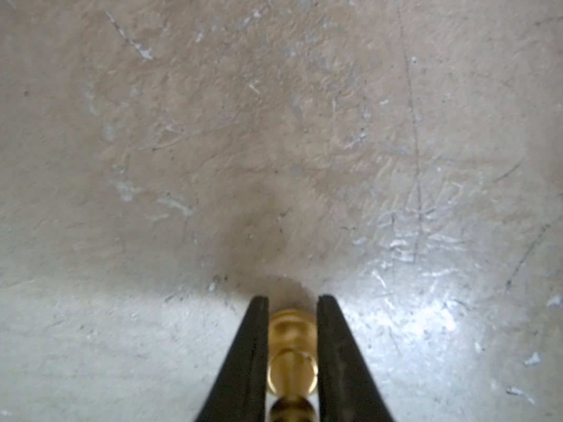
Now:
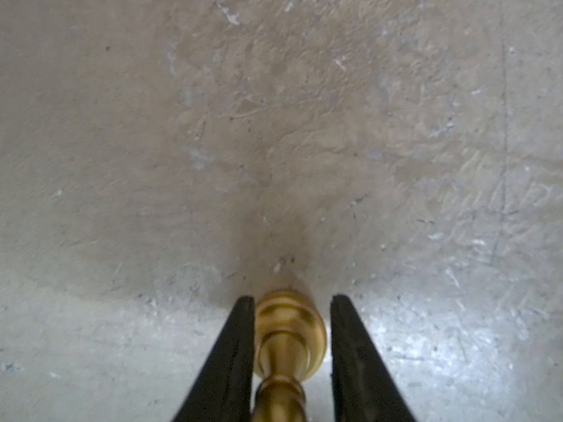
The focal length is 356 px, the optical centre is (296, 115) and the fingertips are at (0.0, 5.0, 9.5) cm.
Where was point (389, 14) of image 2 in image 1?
[296, 35]
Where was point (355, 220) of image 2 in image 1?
[282, 234]
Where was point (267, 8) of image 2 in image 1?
[178, 40]
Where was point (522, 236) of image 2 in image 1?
[440, 232]
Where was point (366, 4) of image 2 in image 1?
[272, 28]
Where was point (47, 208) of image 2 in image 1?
out of view
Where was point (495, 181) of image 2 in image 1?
[410, 184]
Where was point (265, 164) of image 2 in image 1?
[190, 189]
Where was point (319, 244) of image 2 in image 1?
[250, 260]
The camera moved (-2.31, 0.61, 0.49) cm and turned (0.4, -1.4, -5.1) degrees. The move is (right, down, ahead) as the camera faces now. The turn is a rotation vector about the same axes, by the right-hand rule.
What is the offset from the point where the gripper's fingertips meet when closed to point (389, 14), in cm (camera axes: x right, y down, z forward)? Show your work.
In image 1: (296, 35)
Lens distortion: small
Without the rotation = (296, 35) rotated by (-0.4, 1.4, 5.1) degrees = (312, 38)
Disparity in x = 312 - 389 = -77 px
Pixels from centre = 312 - 296 = 16 px
Depth = (focal length * move right - pixels from centre * move ahead) / disparity = (356 * (-2.31) - 16 * 0.49) / (-77) = (-822.36 - 7.84) / (-77) = -830.2 / (-77) = 10.8 cm
Right of the camera ≈ 2.8 cm
Down from the camera ≈ -2.9 cm
From the fingertips = (right, down, depth) - fingertips = (2.8, -2.9, 10.8) - (0.0, 5.0, 9.5) = (2.8, -7.9, 1.3) cm
Is that point where the fingertips would close? no
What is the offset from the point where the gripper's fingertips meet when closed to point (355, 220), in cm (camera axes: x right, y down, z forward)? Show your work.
In image 1: (282, 234)
Lens distortion: small
Without the rotation = (282, 234) rotated by (-0.4, 1.4, 5.1) degrees = (280, 235)
Disparity in x = 280 - 355 = -75 px
Pixels from centre = 280 - 296 = -16 px
Depth = (focal length * move right - pixels from centre * move ahead) / disparity = (356 * (-2.31) - (-16) * 0.49) / (-75) = (-822.36 - (-7.84)) / (-75) = -814.52 / (-75) = 10.9 cm
Right of the camera ≈ 1.8 cm
Down from the camera ≈ 3.0 cm
From the fingertips = (right, down, depth) - fingertips = (1.8, 3.0, 10.9) - (0.0, 5.0, 9.5) = (1.8, -2.0, 1.4) cm
Is that point where the fingertips would close? no
